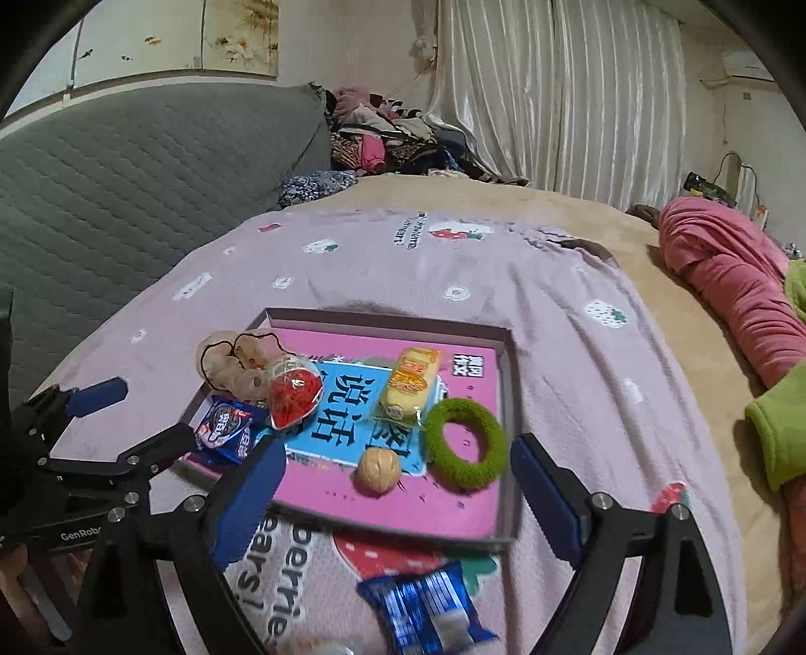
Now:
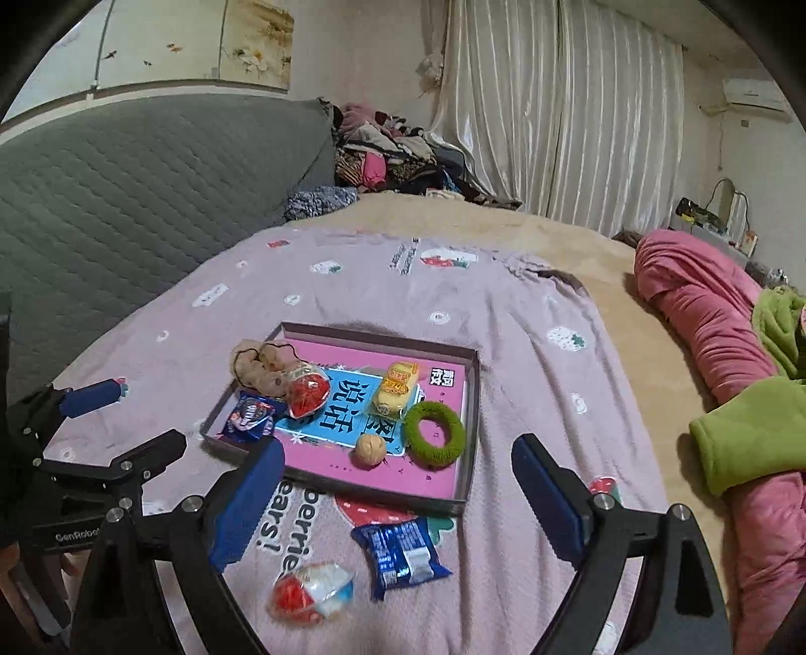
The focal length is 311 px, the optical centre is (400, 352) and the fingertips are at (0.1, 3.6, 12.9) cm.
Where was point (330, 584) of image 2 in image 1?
out of view
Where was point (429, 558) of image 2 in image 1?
[468, 623]
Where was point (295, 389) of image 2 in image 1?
[275, 391]
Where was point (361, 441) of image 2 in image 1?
[366, 458]
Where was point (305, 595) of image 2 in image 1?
out of view
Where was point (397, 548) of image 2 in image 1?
[422, 612]
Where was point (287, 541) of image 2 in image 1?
[272, 597]
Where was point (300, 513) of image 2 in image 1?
[288, 558]
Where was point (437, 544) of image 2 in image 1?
[475, 597]
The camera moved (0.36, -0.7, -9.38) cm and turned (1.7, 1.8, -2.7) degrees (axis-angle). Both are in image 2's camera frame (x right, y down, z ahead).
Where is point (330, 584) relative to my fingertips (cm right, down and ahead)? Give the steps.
In image 1: out of view, so can't triangulate
Depth ≈ 17.5 cm
Right of the camera ≈ -5.1 cm
Down from the camera ≈ 16.9 cm
Offset = (right, down, depth) - fingertips = (-5.1, 16.9, 17.5) - (0.1, 3.6, 12.9) = (-5.2, 13.3, 4.6) cm
Would the fingertips close on that exact spot? no
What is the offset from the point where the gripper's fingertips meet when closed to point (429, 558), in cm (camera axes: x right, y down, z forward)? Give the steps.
In image 1: (468, 623)
Lens distortion: too large to triangulate
Depth ≈ 21.8 cm
Right of the camera ≈ 2.5 cm
Down from the camera ≈ 17.3 cm
Offset = (right, down, depth) - fingertips = (2.5, 17.3, 21.8) - (0.1, 3.6, 12.9) = (2.4, 13.7, 8.9) cm
Would the fingertips close on that exact spot? no
